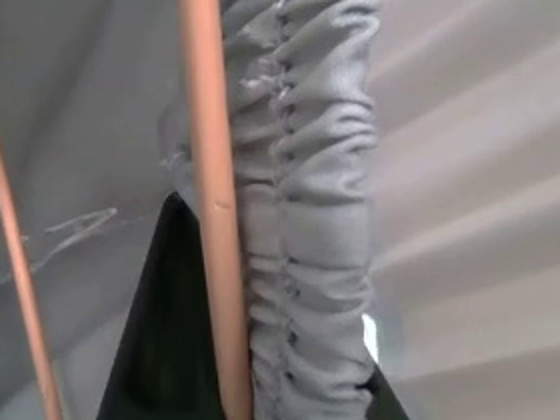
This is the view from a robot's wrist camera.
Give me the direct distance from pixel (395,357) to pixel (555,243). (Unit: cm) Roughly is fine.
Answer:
42cm
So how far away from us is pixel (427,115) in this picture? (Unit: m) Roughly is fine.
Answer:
1.49m
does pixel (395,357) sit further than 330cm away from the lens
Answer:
Nope
